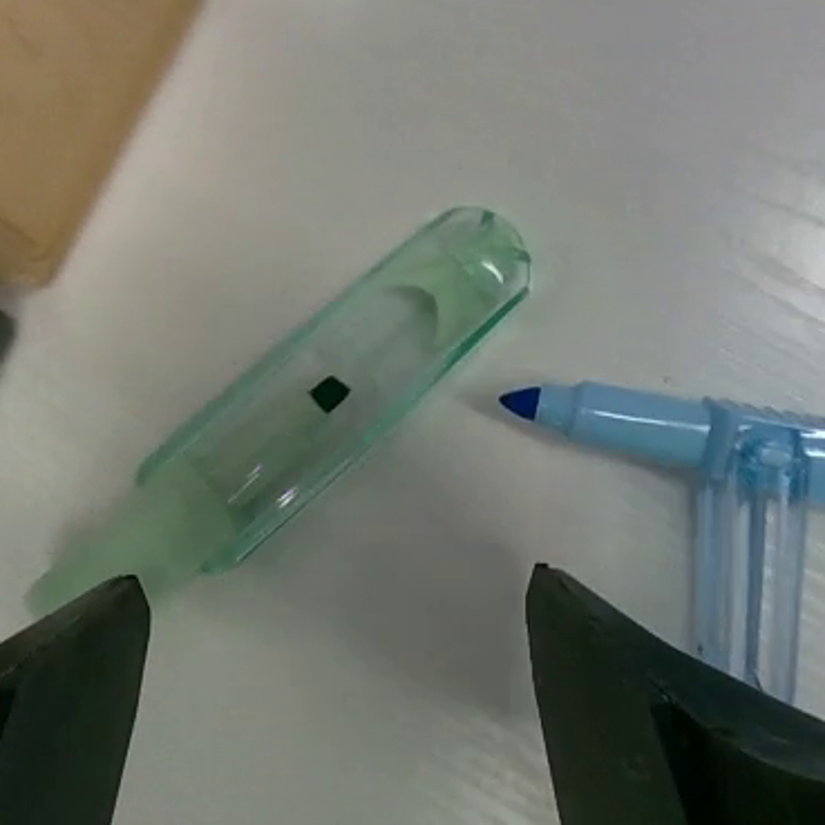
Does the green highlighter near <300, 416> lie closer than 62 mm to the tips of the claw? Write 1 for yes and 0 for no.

1

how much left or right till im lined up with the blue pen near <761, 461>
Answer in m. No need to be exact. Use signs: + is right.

0.07

